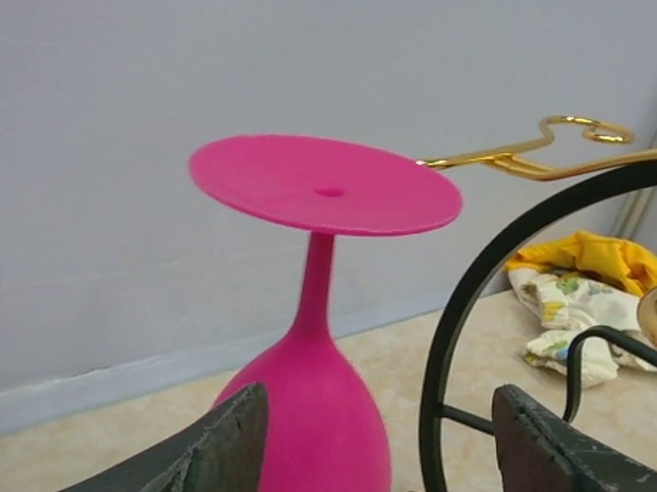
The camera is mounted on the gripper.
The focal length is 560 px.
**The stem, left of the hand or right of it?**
Left.

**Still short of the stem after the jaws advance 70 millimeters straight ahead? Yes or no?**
No.

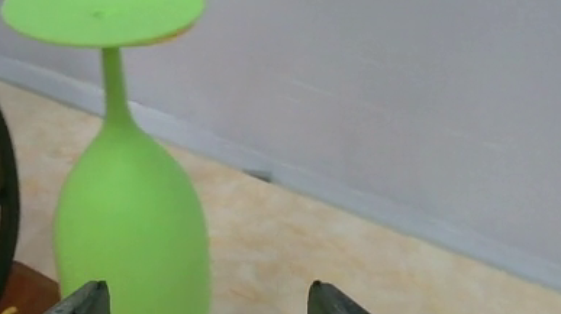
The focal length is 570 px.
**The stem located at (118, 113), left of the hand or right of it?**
Left.

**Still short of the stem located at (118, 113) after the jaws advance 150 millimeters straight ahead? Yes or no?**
No.

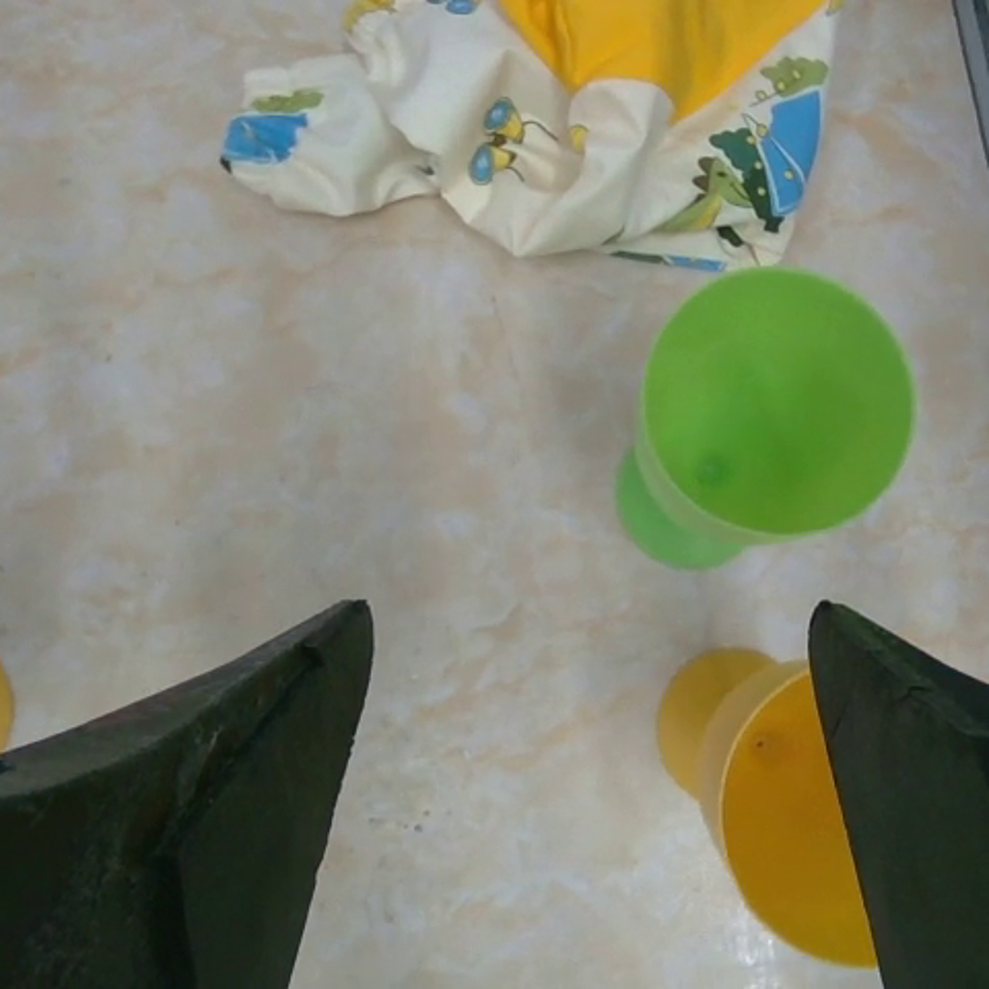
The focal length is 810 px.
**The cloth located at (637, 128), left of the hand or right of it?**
Right.

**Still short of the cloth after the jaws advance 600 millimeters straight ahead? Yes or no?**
No.

